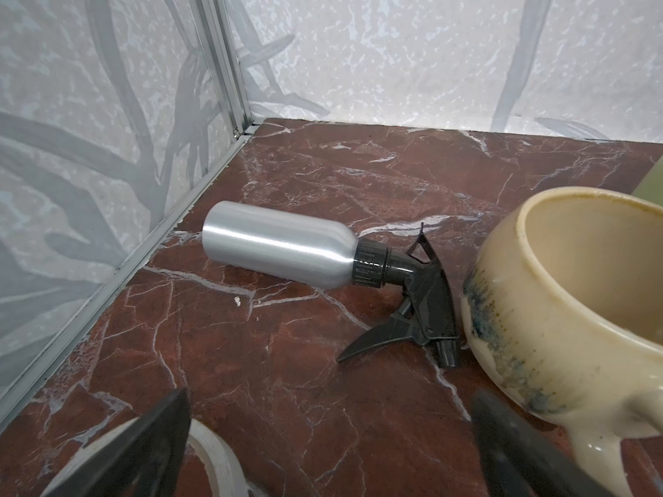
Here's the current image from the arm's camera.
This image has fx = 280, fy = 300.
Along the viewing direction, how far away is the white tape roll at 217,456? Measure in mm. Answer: 131
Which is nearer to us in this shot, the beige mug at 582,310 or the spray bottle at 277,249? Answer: beige mug
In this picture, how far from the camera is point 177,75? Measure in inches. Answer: 13.9
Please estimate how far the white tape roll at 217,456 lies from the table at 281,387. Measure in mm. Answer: 48
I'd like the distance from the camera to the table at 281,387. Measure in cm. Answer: 17.2
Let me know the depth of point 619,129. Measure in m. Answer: 0.355
